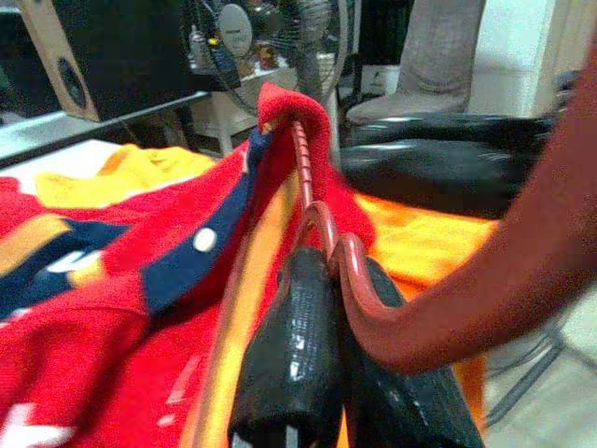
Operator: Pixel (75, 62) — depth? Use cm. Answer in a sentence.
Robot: The distance between the lens and pixel (75, 62) is 80.5 centimetres.
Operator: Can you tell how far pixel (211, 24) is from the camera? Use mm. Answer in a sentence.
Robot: Pixel (211, 24) is at a depth of 851 millimetres.
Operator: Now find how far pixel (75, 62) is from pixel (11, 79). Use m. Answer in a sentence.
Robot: The estimated distance from pixel (75, 62) to pixel (11, 79) is 0.298 metres.
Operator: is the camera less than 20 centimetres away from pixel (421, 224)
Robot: no
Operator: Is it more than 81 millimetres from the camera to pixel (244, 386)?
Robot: no
